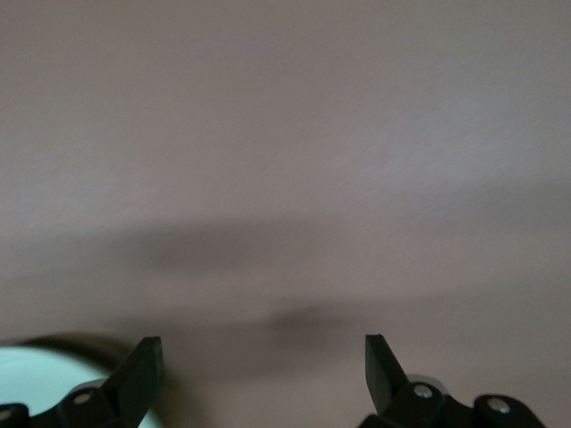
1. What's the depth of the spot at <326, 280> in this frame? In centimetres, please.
22.0 centimetres
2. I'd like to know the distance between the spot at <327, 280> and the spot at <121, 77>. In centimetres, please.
18.6 centimetres
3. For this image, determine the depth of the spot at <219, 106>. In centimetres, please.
21.8 centimetres
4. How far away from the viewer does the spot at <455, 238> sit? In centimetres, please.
21.5 centimetres
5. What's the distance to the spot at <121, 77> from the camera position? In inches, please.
8.7 inches
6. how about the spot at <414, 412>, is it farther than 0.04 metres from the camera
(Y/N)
Y
